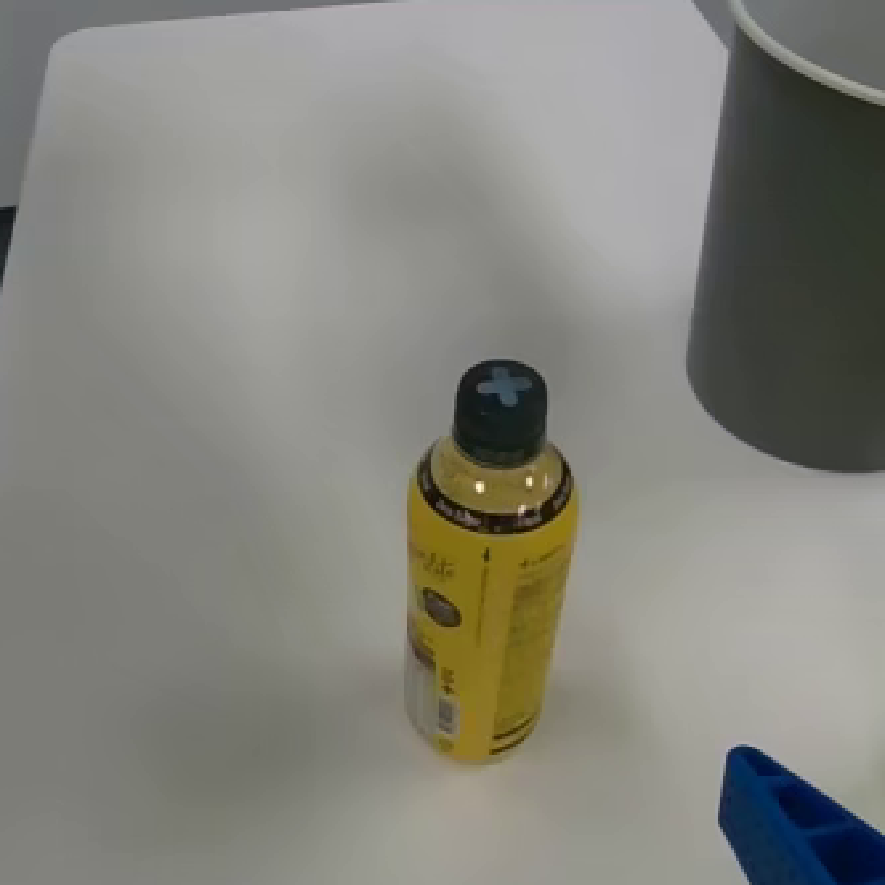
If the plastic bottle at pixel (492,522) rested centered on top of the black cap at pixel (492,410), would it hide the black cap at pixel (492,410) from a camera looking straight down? Yes
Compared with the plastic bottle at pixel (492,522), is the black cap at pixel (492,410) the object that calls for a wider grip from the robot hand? No
